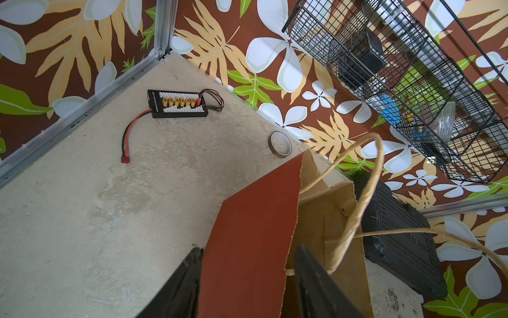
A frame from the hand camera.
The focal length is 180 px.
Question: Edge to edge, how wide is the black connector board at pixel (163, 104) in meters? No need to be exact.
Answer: 0.07 m.

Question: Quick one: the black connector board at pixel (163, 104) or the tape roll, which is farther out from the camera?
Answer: The tape roll.

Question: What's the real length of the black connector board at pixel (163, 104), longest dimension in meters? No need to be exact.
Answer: 0.14 m.

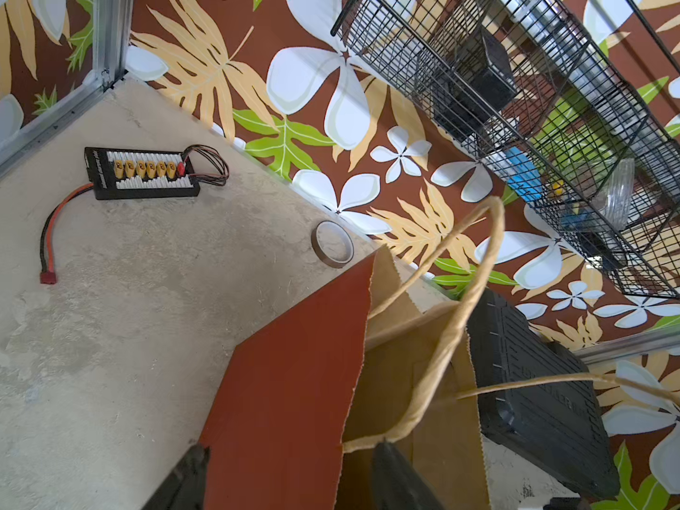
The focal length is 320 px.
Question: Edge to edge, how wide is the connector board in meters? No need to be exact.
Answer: 0.07 m.

